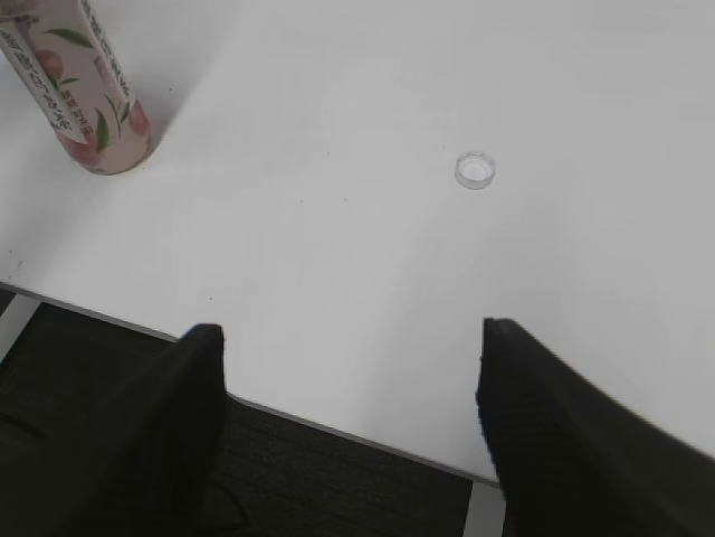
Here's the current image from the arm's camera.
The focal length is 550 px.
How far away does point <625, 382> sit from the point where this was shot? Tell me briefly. Depth: 349 mm.
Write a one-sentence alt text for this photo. A dark two-fingered gripper hovers over a white table holding a small clear ring-like object and a pink container with a fruit design.
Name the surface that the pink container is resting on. A white table
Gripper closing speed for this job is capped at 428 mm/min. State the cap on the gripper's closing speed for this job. The gripper's closing speed is capped at 428 mm/min.
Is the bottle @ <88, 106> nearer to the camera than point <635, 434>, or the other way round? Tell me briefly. point <635, 434>
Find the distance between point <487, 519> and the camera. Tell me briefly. I'd estimate 1041 mm.
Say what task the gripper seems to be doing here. Possibly reaching for a small object
